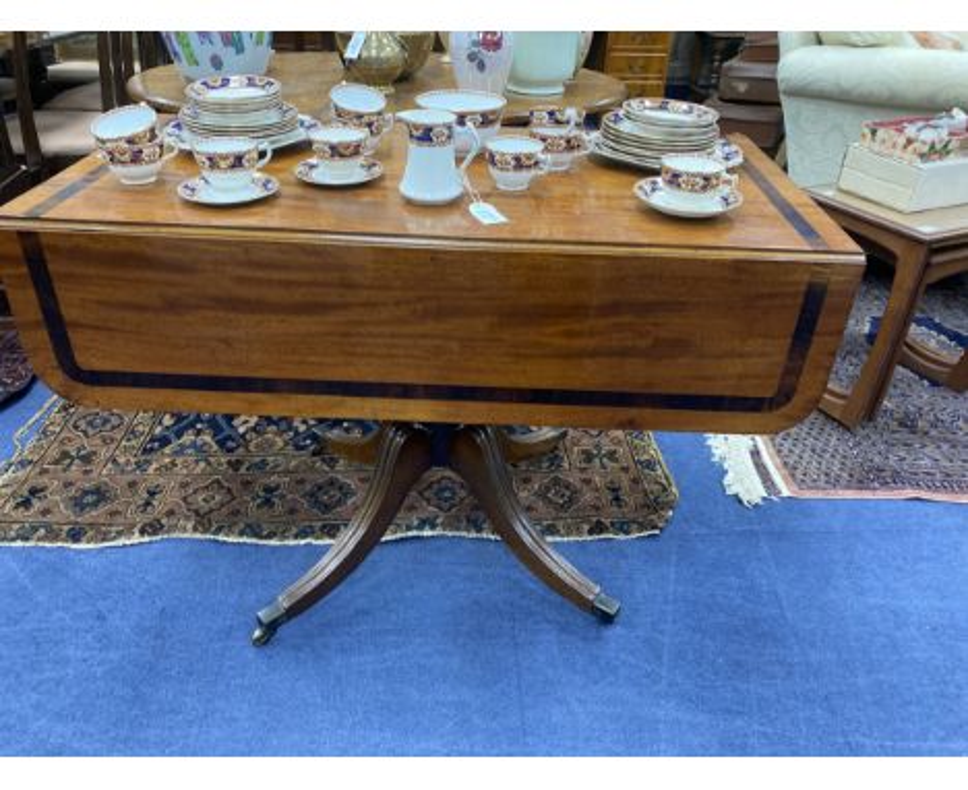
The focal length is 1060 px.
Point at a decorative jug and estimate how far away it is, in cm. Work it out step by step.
Location: (433, 158)
Edge pixels: (431, 110), (435, 203)
Apparent size = √((435 - 431)² + (203 - 110)²) = 93 px
Actual size ≈ 12.0 cm
Depth = focal length × actual size / apparent size = 1060 × 12.0 / 93 = 136.8 cm
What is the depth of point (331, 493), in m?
1.869
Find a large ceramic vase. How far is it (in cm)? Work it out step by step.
Location: (218, 52)
Edge pixels: (168, 52), (271, 52)
Apparent size = 271 - 168 = 103 px
Actual size ≈ 16.1 cm
Depth = focal length × actual size / apparent size = 1060 × 16.1 / 103 = 165.7 cm
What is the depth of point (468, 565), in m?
1.730
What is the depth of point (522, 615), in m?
1.651
